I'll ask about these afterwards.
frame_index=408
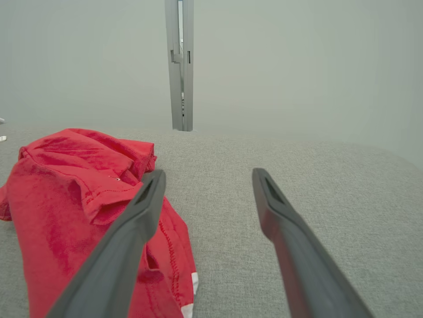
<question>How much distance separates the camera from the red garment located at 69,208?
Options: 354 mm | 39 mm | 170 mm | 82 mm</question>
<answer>170 mm</answer>
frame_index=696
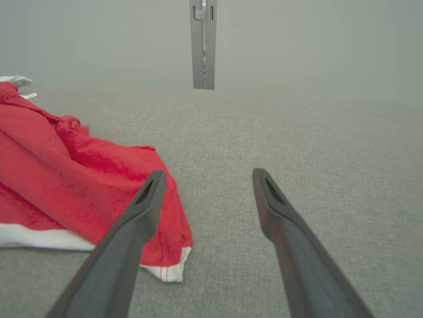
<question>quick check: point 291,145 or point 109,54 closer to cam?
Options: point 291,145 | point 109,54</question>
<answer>point 291,145</answer>
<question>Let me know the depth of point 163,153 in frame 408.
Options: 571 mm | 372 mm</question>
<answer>372 mm</answer>
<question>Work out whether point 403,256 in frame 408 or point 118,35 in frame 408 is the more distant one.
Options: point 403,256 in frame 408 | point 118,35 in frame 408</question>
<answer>point 118,35 in frame 408</answer>
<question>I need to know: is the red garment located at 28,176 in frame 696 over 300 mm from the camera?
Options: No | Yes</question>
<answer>No</answer>
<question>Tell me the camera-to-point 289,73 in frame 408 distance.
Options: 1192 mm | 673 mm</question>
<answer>673 mm</answer>
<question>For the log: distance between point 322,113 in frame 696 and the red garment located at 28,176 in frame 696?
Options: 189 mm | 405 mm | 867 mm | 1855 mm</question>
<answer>405 mm</answer>
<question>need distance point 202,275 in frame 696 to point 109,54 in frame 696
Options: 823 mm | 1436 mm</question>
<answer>823 mm</answer>
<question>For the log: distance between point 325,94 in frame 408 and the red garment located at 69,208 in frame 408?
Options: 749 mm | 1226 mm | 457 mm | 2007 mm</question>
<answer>749 mm</answer>
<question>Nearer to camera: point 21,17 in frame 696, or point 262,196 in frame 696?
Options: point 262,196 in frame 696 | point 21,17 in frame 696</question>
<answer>point 262,196 in frame 696</answer>
